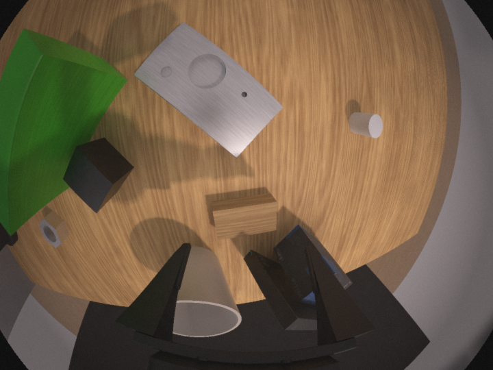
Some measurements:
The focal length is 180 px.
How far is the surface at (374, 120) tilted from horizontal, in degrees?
1
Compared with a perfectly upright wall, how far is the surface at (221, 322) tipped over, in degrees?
10
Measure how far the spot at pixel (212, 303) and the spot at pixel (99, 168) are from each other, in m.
0.126
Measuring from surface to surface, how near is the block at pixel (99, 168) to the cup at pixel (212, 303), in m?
0.081
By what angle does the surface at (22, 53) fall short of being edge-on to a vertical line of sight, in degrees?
90
